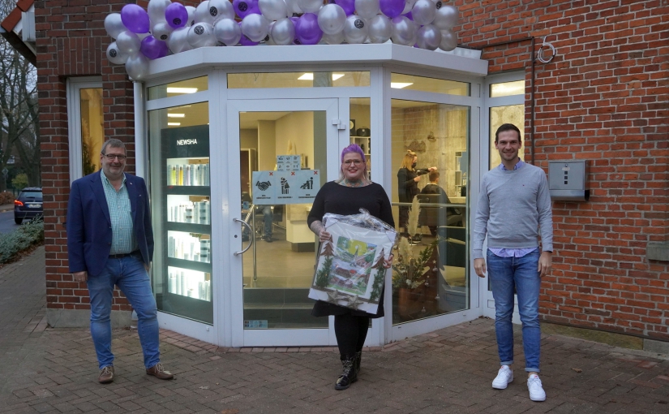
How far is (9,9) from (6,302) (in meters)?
27.5

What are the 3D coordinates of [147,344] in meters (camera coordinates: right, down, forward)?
(-1.48, 1.09, 5.01)

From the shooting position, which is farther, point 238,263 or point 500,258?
point 238,263

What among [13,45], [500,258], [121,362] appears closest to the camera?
[500,258]

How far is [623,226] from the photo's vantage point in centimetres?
554

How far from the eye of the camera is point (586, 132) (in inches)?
226

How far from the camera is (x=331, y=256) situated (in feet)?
15.3

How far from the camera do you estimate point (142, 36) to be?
5988 millimetres

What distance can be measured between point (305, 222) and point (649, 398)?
10.1 ft

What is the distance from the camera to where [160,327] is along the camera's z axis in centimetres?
655

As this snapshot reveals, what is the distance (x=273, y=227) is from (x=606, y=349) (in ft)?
10.3

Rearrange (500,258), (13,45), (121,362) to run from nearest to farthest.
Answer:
(500,258), (121,362), (13,45)

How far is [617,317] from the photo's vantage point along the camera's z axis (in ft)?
18.4

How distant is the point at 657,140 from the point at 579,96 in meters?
0.80

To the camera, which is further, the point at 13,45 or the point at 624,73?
the point at 13,45

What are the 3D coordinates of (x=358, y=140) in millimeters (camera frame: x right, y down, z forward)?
(221, -600, 5746)

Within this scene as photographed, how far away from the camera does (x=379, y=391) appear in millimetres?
4613

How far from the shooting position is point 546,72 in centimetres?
602

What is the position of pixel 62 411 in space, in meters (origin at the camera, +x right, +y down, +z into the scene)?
(-1.85, 1.39, 4.31)

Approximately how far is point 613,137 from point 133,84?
4689 mm

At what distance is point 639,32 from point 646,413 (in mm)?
3194

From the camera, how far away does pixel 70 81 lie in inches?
271

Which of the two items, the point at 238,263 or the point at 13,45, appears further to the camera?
the point at 13,45
